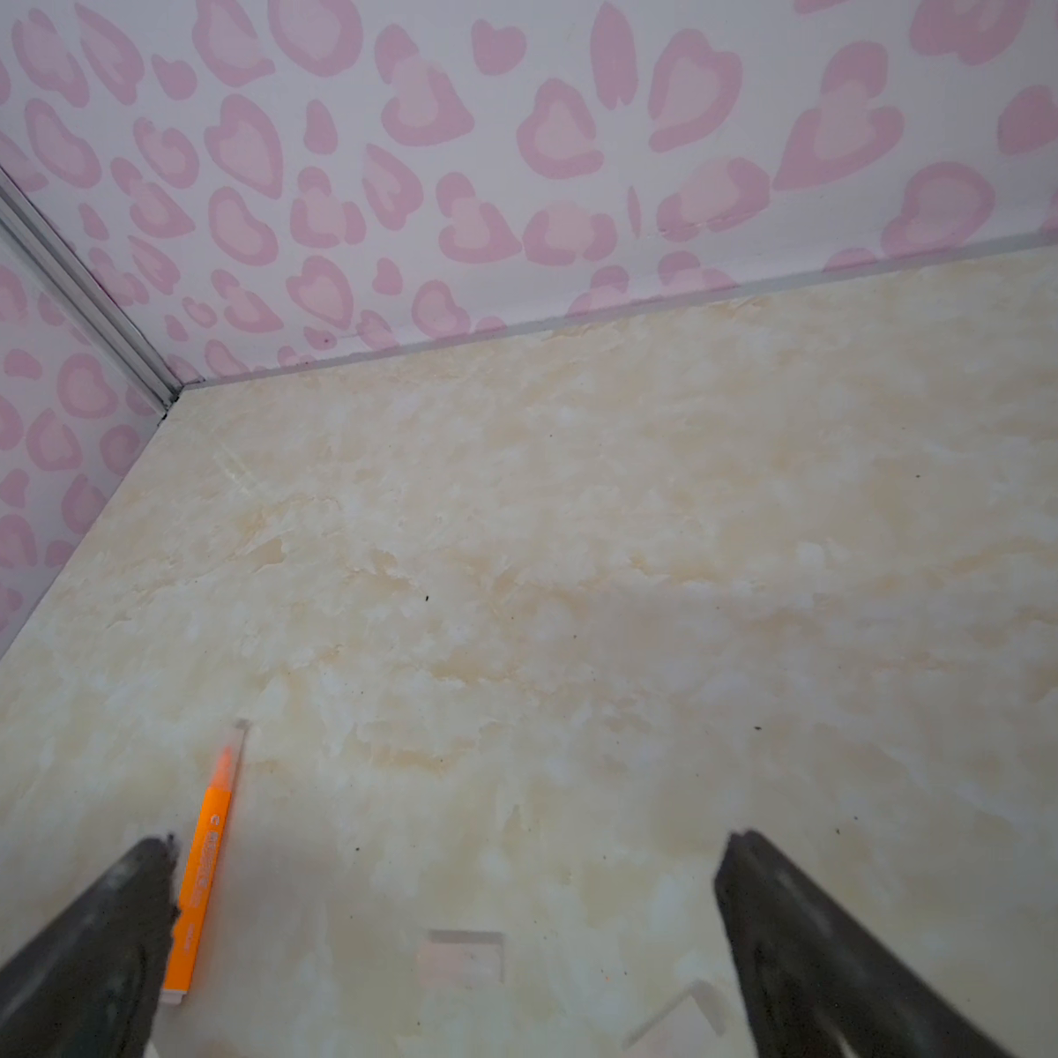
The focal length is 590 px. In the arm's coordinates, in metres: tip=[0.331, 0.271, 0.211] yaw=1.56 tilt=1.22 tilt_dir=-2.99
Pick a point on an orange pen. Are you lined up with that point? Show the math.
Orange pen: at (216, 802)
Spot straight below the gripper: (642, 997)
Error right in the image: about -0.225 m
Error up in the image: about 0.097 m
Image right, in the arm's axes = (cos(yaw), sin(yaw)) = (cos(1.56), sin(1.56)) = (0.011, 1.000)
Image up, in the arm's axes = (-sin(yaw), cos(yaw)) = (-1.000, 0.011)
Move = error right * image right + error up * image up = -0.225 * (0.011, 1.000) + 0.097 * (-1.000, 0.011) = (-0.099, -0.224) m
Target = tip + move = (0.331, 0.271) + (-0.099, -0.224) = (0.232, 0.047) m
Distance to move = sqrt((-0.099)^2 + (-0.224)^2) = 0.245 m
Lined up (within 0.02 m)? 0.245 >= 0.02, so no
